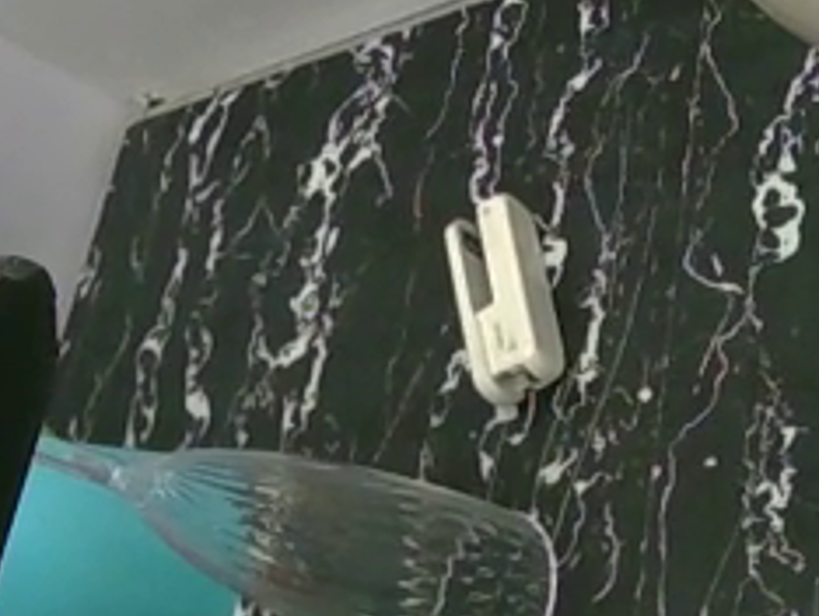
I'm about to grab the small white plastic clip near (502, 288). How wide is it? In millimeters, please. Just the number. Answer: 42
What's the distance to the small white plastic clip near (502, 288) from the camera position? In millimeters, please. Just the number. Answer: 646
